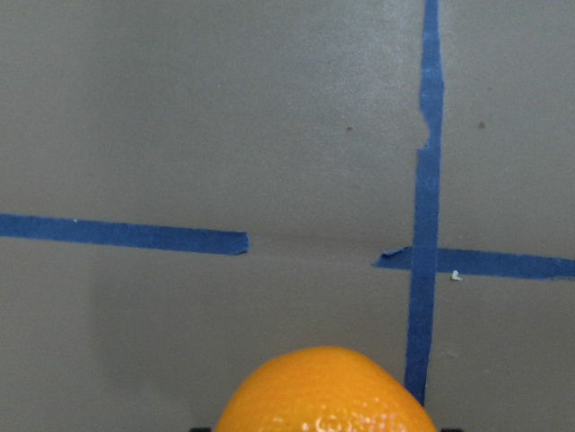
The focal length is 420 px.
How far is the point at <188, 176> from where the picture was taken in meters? about 0.177 meters
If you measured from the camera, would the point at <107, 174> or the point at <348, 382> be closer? the point at <348, 382>
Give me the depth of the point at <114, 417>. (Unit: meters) about 0.168 meters
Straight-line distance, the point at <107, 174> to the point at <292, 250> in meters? about 0.086 meters
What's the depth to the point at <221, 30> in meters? about 0.183 meters
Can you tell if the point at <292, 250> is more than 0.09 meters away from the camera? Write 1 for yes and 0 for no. 1
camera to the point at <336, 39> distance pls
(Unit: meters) about 0.180 meters
